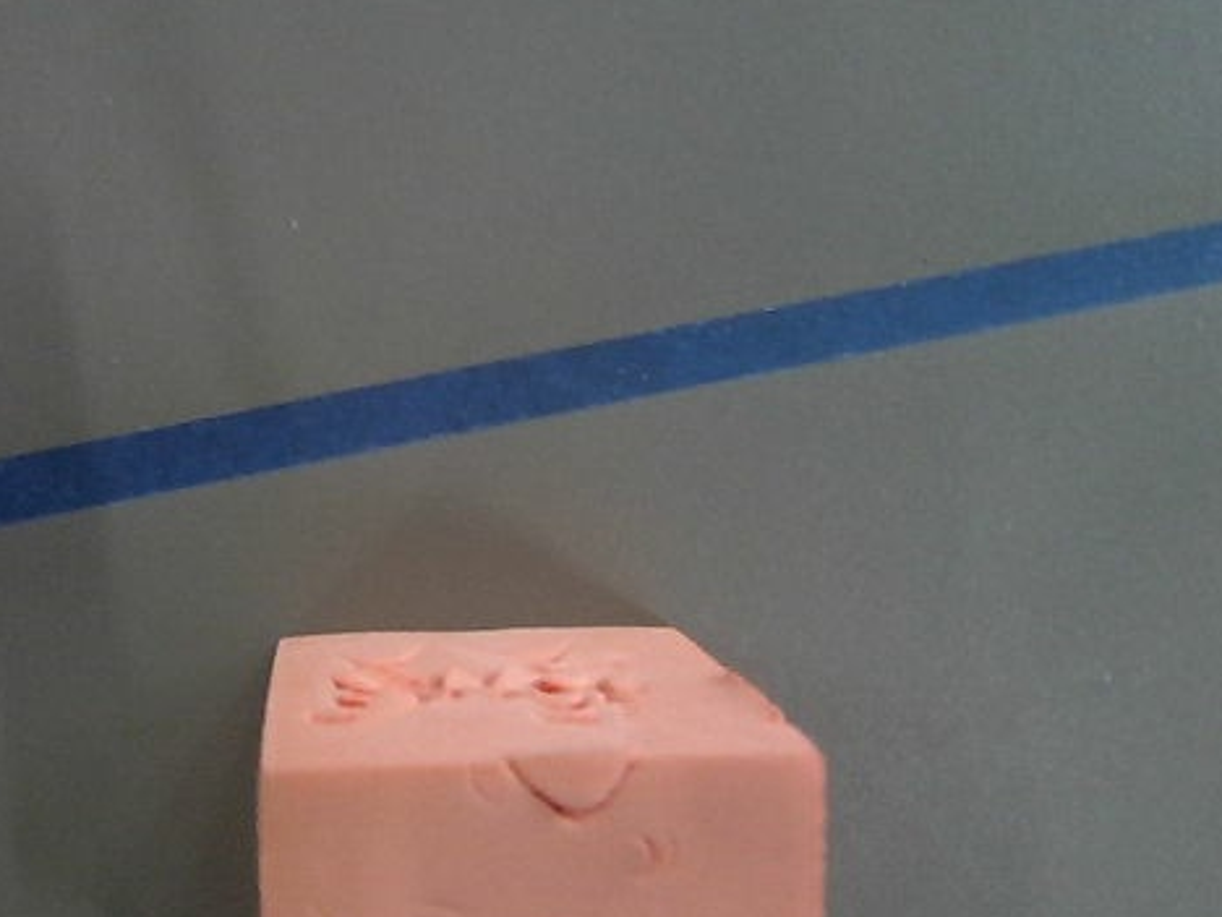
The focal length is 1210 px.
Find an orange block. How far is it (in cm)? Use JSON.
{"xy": [536, 829], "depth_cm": 12.9}
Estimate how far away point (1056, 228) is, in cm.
19.5
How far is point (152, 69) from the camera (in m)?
0.18
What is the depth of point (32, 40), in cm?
17.6
